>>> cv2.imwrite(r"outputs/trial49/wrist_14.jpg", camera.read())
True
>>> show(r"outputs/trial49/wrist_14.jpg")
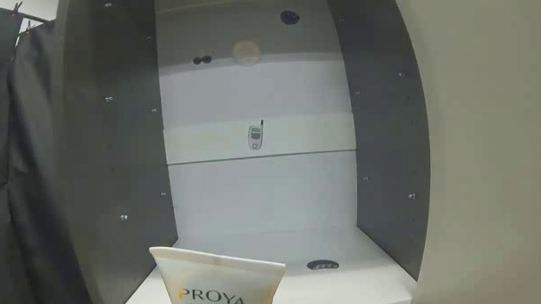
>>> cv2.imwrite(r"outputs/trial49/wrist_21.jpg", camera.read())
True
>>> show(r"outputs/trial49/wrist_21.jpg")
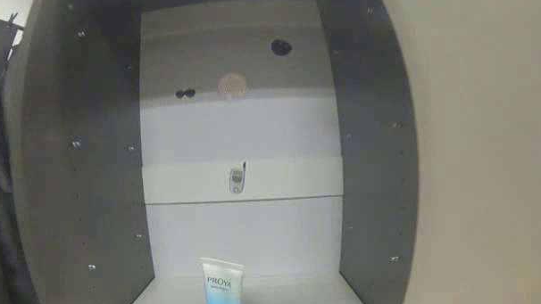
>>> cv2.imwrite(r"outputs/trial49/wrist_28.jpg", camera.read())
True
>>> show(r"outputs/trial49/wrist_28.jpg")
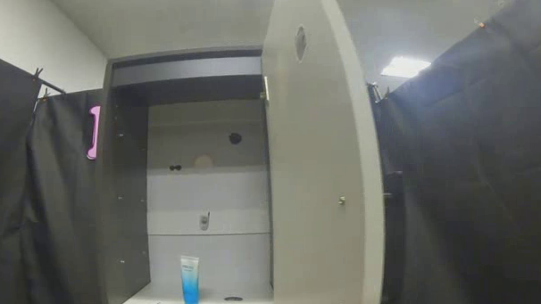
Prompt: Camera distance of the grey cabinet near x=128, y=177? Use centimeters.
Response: 26 centimeters

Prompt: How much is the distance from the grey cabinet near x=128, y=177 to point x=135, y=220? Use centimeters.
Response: 5 centimeters

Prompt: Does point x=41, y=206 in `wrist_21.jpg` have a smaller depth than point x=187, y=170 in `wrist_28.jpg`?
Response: Yes

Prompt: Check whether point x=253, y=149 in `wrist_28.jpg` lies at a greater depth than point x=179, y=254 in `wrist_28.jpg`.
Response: Yes

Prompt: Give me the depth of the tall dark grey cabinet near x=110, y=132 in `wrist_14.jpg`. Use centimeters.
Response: 13 centimeters

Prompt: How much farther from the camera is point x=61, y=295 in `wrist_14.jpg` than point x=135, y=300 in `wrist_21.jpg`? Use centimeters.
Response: 13 centimeters

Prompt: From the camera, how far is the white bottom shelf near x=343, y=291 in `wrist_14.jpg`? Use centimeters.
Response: 12 centimeters

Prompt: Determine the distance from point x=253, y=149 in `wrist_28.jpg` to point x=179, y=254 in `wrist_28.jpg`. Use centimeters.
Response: 16 centimeters

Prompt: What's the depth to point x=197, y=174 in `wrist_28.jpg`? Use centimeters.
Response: 33 centimeters

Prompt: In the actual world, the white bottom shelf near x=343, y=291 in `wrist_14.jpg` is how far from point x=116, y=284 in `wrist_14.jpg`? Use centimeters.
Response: 11 centimeters

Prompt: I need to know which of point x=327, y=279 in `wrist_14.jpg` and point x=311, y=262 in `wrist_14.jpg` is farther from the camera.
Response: Point x=311, y=262 in `wrist_14.jpg`

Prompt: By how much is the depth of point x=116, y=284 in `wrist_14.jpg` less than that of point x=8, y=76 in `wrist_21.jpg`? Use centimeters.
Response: 21 centimeters

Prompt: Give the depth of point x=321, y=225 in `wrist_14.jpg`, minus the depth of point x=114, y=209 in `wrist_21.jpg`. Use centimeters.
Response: 7 centimeters

